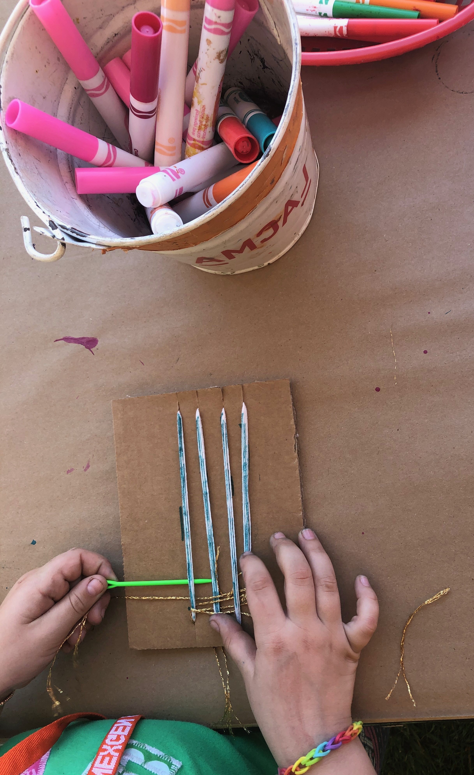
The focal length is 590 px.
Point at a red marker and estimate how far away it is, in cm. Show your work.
Location: (363, 27)
Edges: (299, 27), (434, 25)
Size in pixels = sqrt((434 - 299)^2 + (27 - 25)^2) = 135 px
Physical size ≈ 9.2 cm
Distance from the camera = focal length * physical size / size in pixels = 590 * 9.2 / 135 = 40.2 cm
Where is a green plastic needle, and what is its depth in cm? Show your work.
Location: (154, 583)
Edges: (107, 584), (211, 581)
Size in pixels = sqrt((211 - 107)^2 + (584 - 581)^2) = 104 px
Physical size ≈ 7.6 cm
Distance from the camera = focal length * physical size / size in pixels = 590 * 7.6 / 104 = 43.1 cm
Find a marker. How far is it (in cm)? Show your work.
Location: (144, 82)
Edges: (141, 158), (146, 11)
Size in pixels = sqrt((146 - 141)^2 + (158 - 11)^2) = 147 px
Physical size ≈ 8.1 cm
Distance from the camera = focal length * physical size / size in pixels = 590 * 8.1 / 147 = 32.5 cm
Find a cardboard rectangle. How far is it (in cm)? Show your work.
Location: (164, 498)
Edges: (145, 647), (238, 387)
Size in pixels = sqrt((238 - 145)^2 + (647 - 387)^2) = 276 px
Physical size ≈ 20.3 cm
Distance from the camera = focal length * physical size / size in pixels = 590 * 20.3 / 276 = 43.4 cm
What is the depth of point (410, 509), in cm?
41.5
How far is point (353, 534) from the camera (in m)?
0.419
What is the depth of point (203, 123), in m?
0.343
